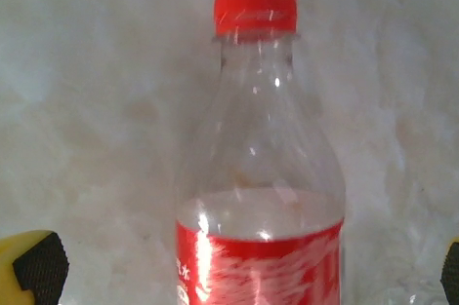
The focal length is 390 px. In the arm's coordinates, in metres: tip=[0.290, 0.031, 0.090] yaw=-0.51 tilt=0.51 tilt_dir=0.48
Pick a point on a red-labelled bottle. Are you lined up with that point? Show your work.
Red-labelled bottle: at (259, 217)
Where the gripper would land: (223, 214)
Gap right in the picture ≈ 0.011 m
Gap up in the picture ≈ -0.001 m
Picture right, in the arm's axes = (cos(yaw), sin(yaw)) = (cos(-0.51), sin(-0.51)) = (0.873, -0.488)
Picture up, in the arm's axes = (-sin(yaw), cos(yaw)) = (0.488, 0.873)
Move = gap right × picture right + gap up × picture up = 0.011 × (0.873, -0.488) + (-0.001) × (0.488, 0.873) = (0.009, -0.006) m
Target = tip + move = (0.290, 0.031) + (0.009, -0.006) = (0.299, 0.025) m
Distance to move = √(0.009² + (-0.006)²) = 0.011 m
Lined up (within 0.02 m)? 0.011 < 0.02, so yes
